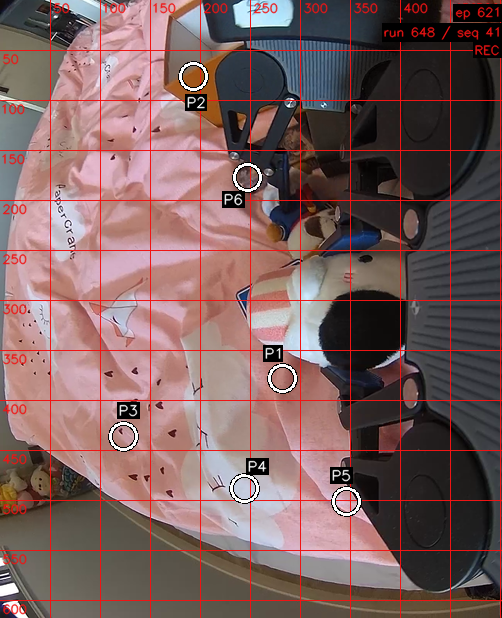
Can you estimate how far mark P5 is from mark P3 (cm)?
36.7
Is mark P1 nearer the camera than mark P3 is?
yes
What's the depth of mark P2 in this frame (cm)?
23.3
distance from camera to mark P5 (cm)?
13.1
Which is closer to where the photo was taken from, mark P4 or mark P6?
mark P4
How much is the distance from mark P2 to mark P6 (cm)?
13.8
